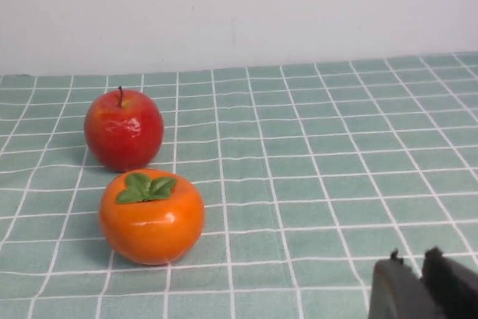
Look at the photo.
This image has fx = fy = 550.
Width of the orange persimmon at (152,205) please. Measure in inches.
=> 3.2 in, roughly.
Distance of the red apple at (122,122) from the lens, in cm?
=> Maybe 52.3 cm.
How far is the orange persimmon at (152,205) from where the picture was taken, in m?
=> About 0.414 m.
